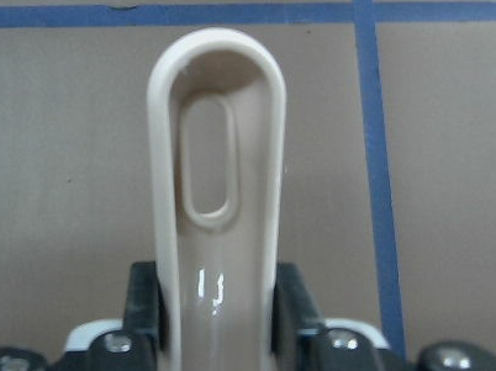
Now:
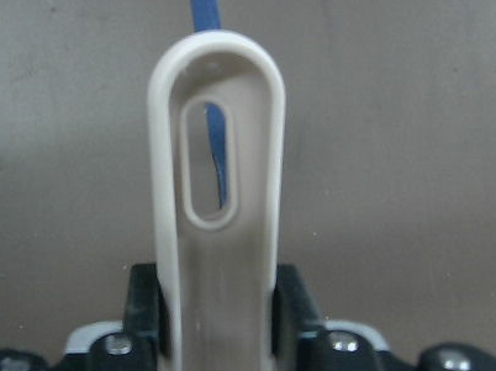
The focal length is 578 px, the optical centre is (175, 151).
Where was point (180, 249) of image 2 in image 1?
moved
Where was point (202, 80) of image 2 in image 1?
moved
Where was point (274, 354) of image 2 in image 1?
on the gripper
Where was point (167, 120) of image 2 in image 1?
moved
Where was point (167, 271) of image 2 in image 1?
moved
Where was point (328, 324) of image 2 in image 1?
on the gripper
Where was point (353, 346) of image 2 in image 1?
on the gripper
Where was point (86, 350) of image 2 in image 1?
on the gripper
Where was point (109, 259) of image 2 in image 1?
out of view
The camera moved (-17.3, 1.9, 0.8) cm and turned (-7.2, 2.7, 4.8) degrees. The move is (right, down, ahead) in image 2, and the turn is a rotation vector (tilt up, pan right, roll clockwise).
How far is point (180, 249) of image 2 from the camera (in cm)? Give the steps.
Same point in image 1: it moved, so can't triangulate
Estimated depth ≈ 15.3 cm
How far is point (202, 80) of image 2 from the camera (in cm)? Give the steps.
Same point in image 1: it moved, so can't triangulate
Estimated depth ≈ 14.0 cm
